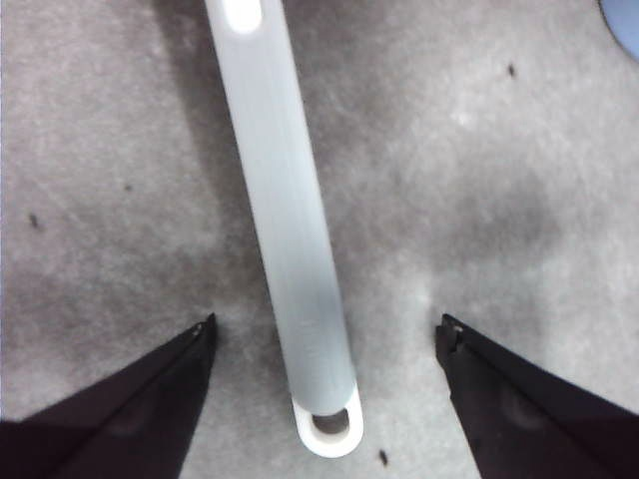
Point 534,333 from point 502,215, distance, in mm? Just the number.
37
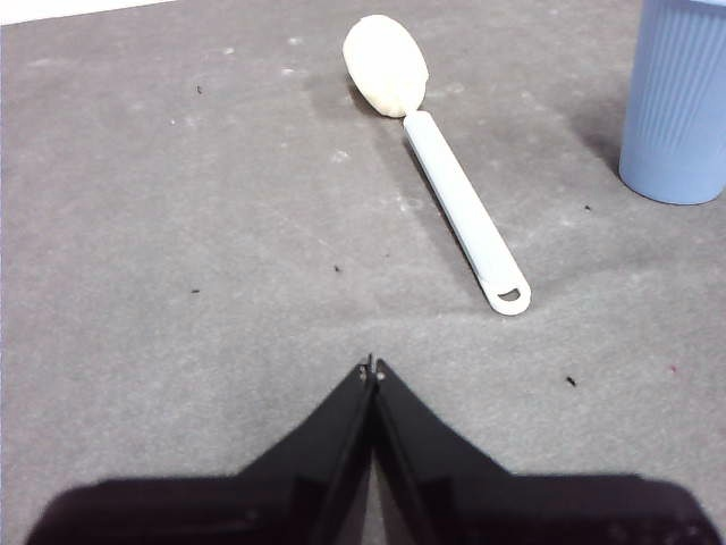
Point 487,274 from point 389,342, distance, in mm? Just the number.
57
